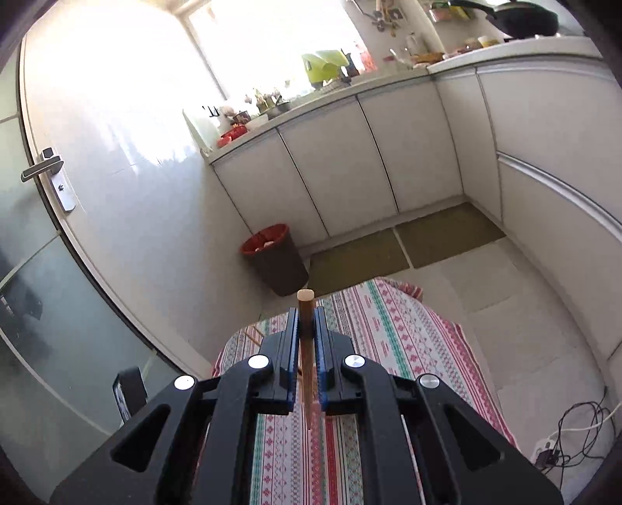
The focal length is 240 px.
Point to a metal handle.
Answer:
[43, 167]

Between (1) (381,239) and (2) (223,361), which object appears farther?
(1) (381,239)

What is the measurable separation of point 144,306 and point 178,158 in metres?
0.71

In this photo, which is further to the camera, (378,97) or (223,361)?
(378,97)

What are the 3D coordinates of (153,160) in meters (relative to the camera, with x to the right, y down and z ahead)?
(-0.590, -0.372, 0.731)

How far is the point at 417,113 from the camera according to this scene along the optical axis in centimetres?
88.6

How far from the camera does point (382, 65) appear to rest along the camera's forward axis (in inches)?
44.88

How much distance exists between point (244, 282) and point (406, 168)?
0.97m

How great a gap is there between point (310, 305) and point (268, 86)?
5.823ft

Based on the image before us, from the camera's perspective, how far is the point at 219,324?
33.68 inches

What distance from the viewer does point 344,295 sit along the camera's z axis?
61.6cm

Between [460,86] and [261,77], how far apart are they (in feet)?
4.35

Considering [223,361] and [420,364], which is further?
[223,361]

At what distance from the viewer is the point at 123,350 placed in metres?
0.39

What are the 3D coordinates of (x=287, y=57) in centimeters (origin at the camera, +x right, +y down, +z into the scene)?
(-13.6, -138.9, 123.5)

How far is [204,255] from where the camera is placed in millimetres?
908

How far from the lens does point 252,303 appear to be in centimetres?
112.4

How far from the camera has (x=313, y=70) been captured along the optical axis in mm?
1048
